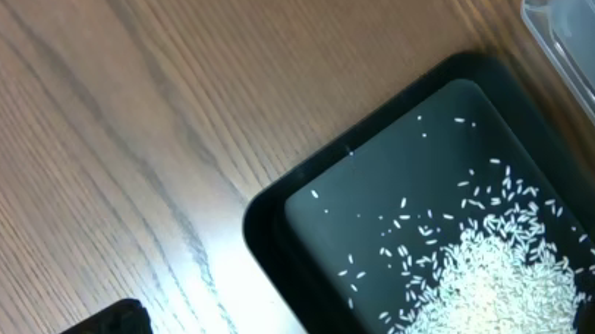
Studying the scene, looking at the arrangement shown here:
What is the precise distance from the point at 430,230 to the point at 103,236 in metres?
0.23

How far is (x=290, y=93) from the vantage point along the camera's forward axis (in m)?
0.33

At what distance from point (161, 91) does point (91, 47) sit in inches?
2.44

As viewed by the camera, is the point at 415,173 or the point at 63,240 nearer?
the point at 415,173

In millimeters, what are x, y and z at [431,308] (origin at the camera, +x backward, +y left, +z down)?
(-312, -90, 95)

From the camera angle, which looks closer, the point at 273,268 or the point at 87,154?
the point at 273,268

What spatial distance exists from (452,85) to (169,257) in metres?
0.23

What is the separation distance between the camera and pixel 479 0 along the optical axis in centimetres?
30.6

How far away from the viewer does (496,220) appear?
30.3cm

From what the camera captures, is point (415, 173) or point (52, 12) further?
point (52, 12)

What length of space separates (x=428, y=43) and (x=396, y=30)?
0.02 metres

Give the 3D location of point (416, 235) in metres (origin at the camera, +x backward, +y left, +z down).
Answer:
(-0.313, -0.080, 0.046)

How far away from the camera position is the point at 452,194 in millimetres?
309

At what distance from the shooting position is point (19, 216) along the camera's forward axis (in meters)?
0.37

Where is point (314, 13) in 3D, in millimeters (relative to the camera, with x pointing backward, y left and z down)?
(-328, -12, -106)

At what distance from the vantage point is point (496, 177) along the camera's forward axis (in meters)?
0.30

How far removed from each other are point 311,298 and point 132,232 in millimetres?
136

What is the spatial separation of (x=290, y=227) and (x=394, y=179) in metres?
0.08

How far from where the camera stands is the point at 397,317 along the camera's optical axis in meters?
0.32

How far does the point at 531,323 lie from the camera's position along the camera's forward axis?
299mm

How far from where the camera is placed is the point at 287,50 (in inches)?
13.07
